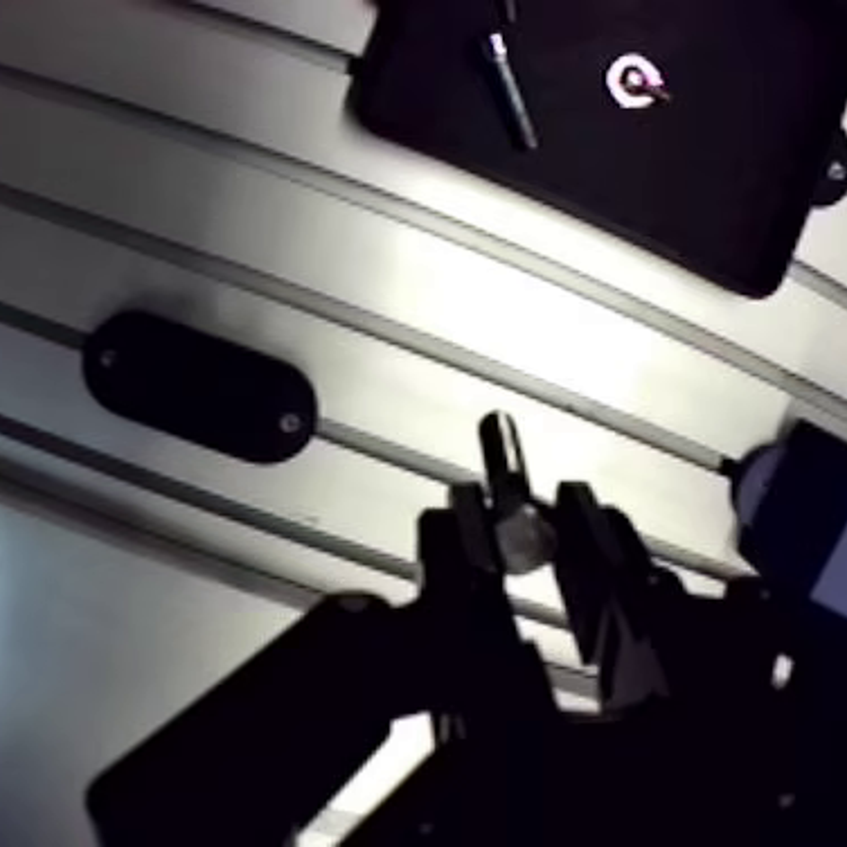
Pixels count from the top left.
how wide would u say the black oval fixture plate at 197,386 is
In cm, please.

4.3 centimeters.

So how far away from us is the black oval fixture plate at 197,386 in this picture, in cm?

35.6 centimeters.

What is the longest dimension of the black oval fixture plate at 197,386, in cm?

10.4 centimeters.

